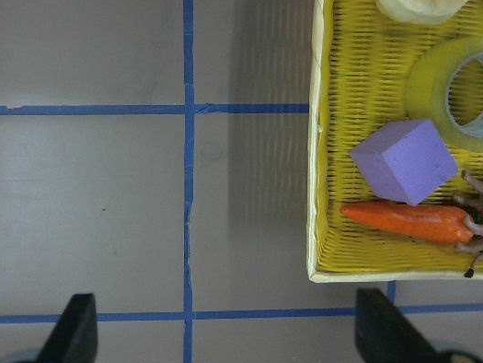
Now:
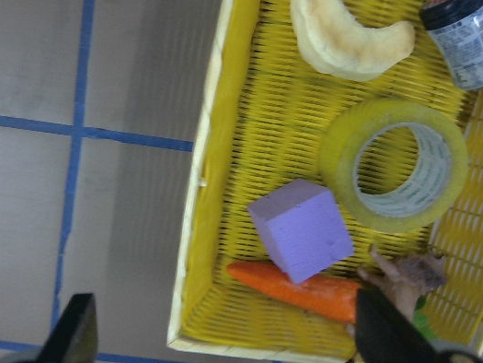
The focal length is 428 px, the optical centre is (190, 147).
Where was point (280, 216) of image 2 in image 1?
[391, 146]
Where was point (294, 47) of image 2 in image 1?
[372, 5]
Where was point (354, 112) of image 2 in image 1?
[433, 53]
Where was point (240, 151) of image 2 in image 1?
[335, 104]
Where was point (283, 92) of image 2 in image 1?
[366, 47]
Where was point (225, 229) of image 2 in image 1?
[332, 177]
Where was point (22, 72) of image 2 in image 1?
[138, 64]
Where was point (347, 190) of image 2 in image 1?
[442, 118]
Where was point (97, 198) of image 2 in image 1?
[213, 167]
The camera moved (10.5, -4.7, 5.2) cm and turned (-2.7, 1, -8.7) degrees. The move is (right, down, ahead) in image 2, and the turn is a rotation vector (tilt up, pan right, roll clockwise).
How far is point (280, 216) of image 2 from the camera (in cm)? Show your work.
Same point in image 1: (391, 146)
Lens distortion: small
Corrected for the turn = (391, 146) rotated by (2.7, -1, 8.7) degrees = (381, 156)
Shift in x = 381 − 280 = 101 px
Pixels from centre = 381 − 190 = 191 px
Depth = (focal length × move right − pixels from centre × move ahead) ÷ shift = (428 × 10.5 − 191 × 5.2) ÷ 101 = (4494 − 993.2) ÷ 101 = 3500.8 ÷ 101 = 34.7 cm
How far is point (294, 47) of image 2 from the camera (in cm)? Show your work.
Same point in image 1: (372, 5)
Lens distortion: small
Corrected for the turn = (372, 5) rotated by (2.7, -1, 8.7) degrees = (387, 13)
Shift in x = 387 − 294 = 93 px
Pixels from centre = 387 − 190 = 197 px
Depth = (focal length × move right − pixels from centre × move ahead) ÷ shift = (428 × 10.5 − 197 × 5.2) ÷ 93 = (4494 − 1024.4) ÷ 93 = 3469.6 ÷ 93 = 37.3 cm
